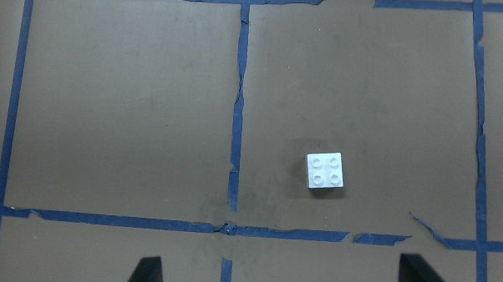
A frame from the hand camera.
**Question:** From the tips of the fingers, how far forward along the approach axis is the block at (325, 168)?
A) 10.4 cm
B) 40.1 cm
C) 20.4 cm
**Answer:** C

**Question:** sideways move needed to align with the block at (325, 168)?
A) 5.8 cm left
B) 5.8 cm right
**Answer:** B

